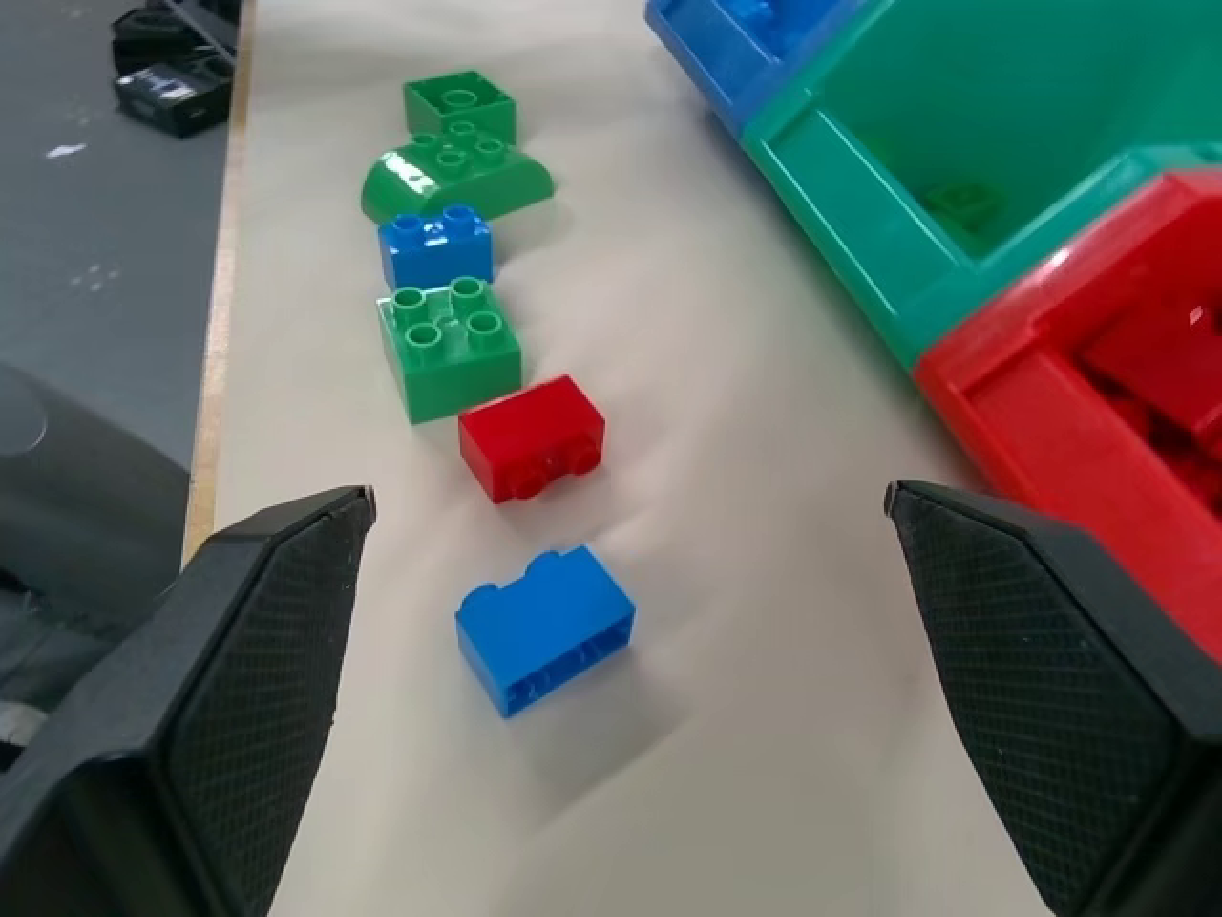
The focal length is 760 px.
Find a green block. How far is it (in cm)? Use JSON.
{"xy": [447, 339], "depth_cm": 20.2}
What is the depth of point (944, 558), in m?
0.090
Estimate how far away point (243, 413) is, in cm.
21.1
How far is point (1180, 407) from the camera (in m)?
0.172
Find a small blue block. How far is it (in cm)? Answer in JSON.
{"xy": [430, 253], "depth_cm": 22.5}
